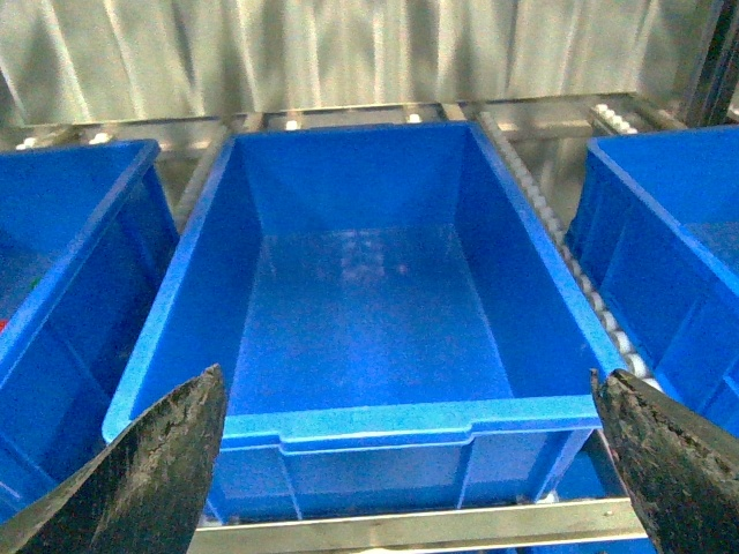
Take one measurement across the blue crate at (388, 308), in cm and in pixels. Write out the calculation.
Physical size ≈ 35.4 cm
Opposite edges: (142, 334), (589, 307)
Size in the image = sqrt((589 - 142)^2 + (334 - 307)^2) = 448 px
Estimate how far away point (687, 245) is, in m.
0.447
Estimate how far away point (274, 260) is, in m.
0.721
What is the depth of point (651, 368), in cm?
51.9
